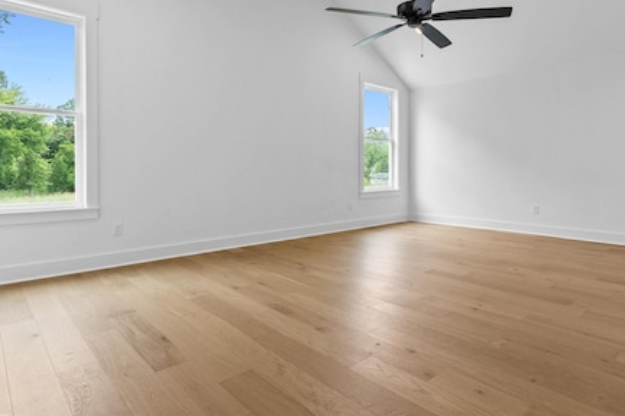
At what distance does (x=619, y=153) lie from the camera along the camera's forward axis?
449cm

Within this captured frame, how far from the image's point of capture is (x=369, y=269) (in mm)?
3710

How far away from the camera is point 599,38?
431 centimetres

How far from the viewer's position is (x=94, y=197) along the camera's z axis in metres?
3.90

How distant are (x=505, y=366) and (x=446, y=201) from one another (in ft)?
15.6

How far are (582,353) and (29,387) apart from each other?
2.54 meters

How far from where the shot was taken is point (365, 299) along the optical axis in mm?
2890

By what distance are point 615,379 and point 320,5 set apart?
5.33 m

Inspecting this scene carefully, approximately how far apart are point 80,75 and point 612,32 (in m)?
5.67

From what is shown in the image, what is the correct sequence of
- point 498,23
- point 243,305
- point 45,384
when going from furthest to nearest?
point 498,23, point 243,305, point 45,384

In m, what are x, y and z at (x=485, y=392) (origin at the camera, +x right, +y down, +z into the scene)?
(0.73, 0.76, 1.68)

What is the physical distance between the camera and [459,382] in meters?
1.77

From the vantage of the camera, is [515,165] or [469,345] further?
[515,165]

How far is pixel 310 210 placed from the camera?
550 cm

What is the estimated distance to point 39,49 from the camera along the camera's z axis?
3664 millimetres

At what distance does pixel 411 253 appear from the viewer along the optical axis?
4322 millimetres

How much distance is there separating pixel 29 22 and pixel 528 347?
4.50m

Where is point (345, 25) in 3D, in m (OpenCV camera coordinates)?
(0.49, -2.71, 5.68)

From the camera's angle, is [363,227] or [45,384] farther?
[363,227]

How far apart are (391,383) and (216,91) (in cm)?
372

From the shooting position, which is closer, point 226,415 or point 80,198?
point 226,415

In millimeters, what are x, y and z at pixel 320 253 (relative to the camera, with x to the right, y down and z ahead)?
(111, 477, 4420)

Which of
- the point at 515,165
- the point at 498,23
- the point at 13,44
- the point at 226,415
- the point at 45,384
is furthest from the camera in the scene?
the point at 515,165
